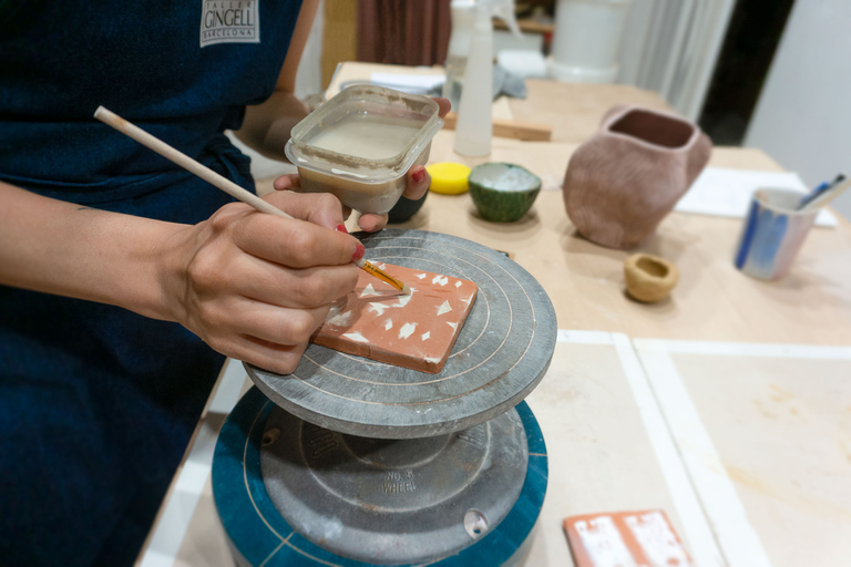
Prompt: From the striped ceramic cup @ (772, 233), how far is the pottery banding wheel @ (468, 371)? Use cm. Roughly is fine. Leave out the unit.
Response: 50

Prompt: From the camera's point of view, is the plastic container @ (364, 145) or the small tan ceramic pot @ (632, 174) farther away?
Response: small tan ceramic pot

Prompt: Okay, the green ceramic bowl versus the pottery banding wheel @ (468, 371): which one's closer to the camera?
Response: pottery banding wheel

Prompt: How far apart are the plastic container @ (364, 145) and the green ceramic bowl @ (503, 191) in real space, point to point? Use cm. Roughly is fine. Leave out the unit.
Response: 27

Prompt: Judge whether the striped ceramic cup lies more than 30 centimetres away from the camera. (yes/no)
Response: yes

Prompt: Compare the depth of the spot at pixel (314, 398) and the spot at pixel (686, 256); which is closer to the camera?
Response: spot at pixel (314, 398)

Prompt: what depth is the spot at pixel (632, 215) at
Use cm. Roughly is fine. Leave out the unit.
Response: 67

